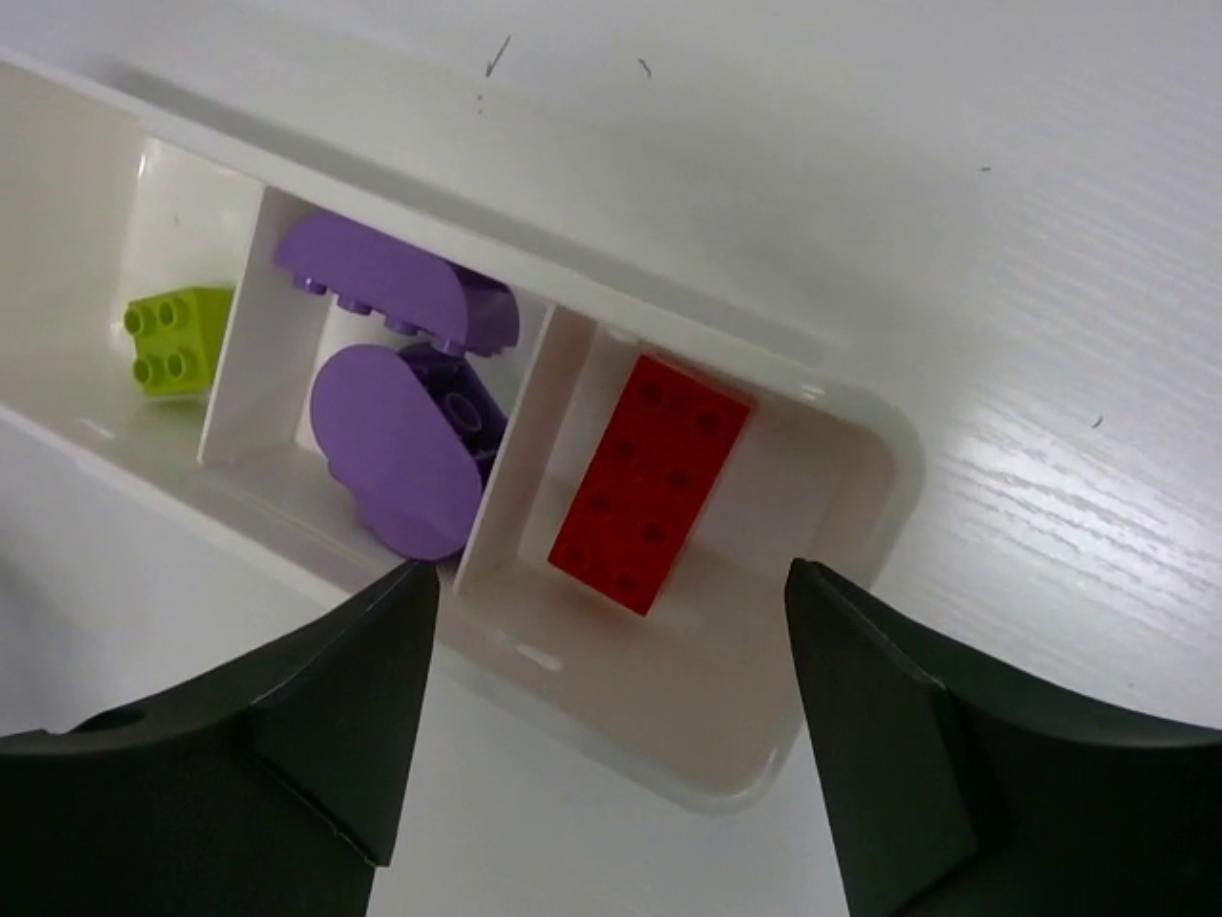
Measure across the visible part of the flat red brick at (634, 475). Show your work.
Real span ≈ 3.1 cm
Endpoints: (594, 455), (701, 510)
Span in the image = √((701 - 594)² + (510 - 455)²) = 120 px
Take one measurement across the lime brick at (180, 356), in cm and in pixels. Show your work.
Real span ≈ 3.3 cm
Endpoints: (177, 289), (183, 394)
Span in the image = √((183 - 177)² + (394 - 289)²) = 105 px
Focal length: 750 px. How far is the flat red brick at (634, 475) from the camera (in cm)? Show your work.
Distance from the camera = focal length · real span / span in the image = 750 · 3.1 / 120 = 19.4 cm
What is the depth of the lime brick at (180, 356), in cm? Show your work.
Distance from the camera = focal length · real span / span in the image = 750 · 3.3 / 105 = 23.6 cm
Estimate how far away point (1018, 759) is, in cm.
6.4
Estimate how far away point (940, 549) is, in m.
0.199
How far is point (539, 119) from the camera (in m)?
0.214
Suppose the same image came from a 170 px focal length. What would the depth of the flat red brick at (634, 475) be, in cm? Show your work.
Distance from the camera = focal length · real span / span in the image = 170 · 3.1 / 120 = 4.4 cm
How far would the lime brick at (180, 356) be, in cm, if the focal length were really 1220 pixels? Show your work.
Distance from the camera = focal length · real span / span in the image = 1220 · 3.3 / 105 = 38.3 cm
